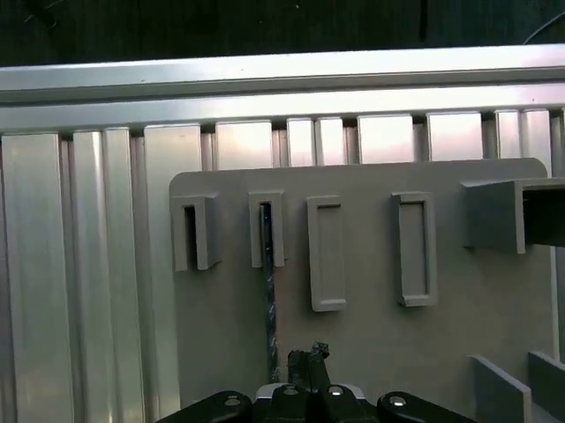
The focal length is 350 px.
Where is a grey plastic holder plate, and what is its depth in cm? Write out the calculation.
Position in the image: (412, 301)
Edge pixels: (176, 300), (550, 284)
Apparent size = sqrt((550 - 176)**2 + (300 - 284)**2) = 374 px
Real size ~ 20.7 cm
Depth = focal length * real size / apparent size = 350 * 20.7 / 374 = 19.4 cm
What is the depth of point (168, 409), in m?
0.193
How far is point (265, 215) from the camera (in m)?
0.164
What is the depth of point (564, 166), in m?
0.200
